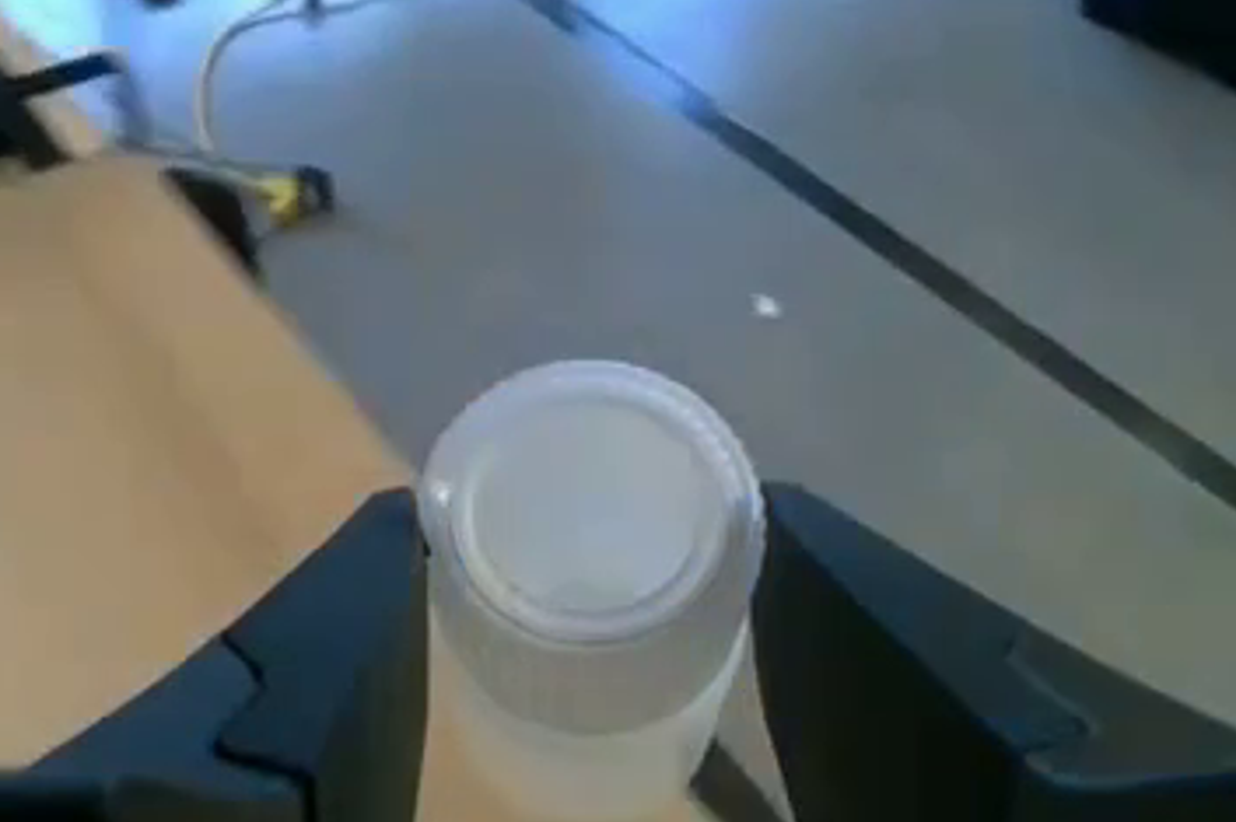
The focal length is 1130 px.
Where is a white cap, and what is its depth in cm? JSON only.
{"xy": [586, 480], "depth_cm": 10.0}
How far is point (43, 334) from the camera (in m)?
0.318
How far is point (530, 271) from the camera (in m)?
1.842
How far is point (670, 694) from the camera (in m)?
0.101
